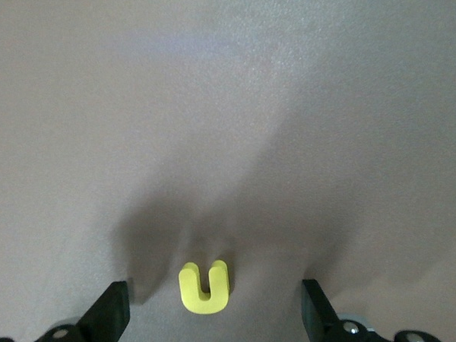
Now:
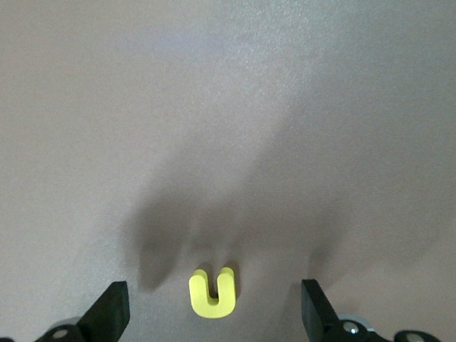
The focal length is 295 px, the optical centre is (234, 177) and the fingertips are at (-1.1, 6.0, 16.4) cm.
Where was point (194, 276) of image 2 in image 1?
[184, 269]
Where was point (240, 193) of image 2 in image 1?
[238, 195]
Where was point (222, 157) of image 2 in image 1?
[219, 159]
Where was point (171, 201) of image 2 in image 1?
[165, 200]
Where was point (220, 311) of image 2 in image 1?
[212, 307]
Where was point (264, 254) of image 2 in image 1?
[263, 255]
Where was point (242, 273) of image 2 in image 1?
[238, 272]
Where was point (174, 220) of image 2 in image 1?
[168, 221]
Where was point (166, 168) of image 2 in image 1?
[161, 169]
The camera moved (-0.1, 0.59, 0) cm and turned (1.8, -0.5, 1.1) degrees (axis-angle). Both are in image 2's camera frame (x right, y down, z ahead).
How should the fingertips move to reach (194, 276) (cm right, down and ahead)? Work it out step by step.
Same point in image 1: (184, 269)
Lens distortion: small
Corrected for the turn = (184, 269) rotated by (-1.8, 0.5, -1.1) degrees = (188, 280)
Shift in x = 188 - 194 = -6 px, too small to triangulate
Depth by eye ≈ 15.2 cm
Right of the camera = (x - centre x) · depth / focal length = (194 - 234) · 15.2 / 295 = -2.1 cm
Down from the camera = (y - centre y) · depth / focal length = (276 - 177) · 15.2 / 295 = 5.1 cm
From the fingertips = (right, down, depth) - fingertips = (-2.1, 5.1, 15.2) - (-1.1, 6.0, 16.4) = (-1.0, -0.9, -1.2) cm
Between the fingers? maybe
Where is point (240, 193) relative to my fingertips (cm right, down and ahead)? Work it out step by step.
Same point in image 1: (238, 195)
Lens distortion: small
Corrected for the turn = (238, 195) rotated by (-1.8, 0.5, -1.1) degrees = (241, 204)
Shift in y = 204 - 193 = 11 px
Pixels from centre = 204 - 177 = 27 px
Depth = (focal length · move down - pixels from centre · move ahead) / shift = (295 · 0.59 - 27 · 0) / 11 = (174.05 - 0) / 11 = 174.05 / 11 = 15.8 cm
Right of the camera = (x - centre x) · depth / focal length = (240 - 234) · 15.8 / 295 = 0.3 cm
Down from the camera = (y - centre y) · depth / focal length = (193 - 177) · 15.8 / 295 = 0.9 cm
From the fingertips = (right, down, depth) - fingertips = (0.3, 0.9, 15.8) - (-1.1, 6.0, 16.4) = (1.4, -5.1, -0.6) cm
Between the fingers? no
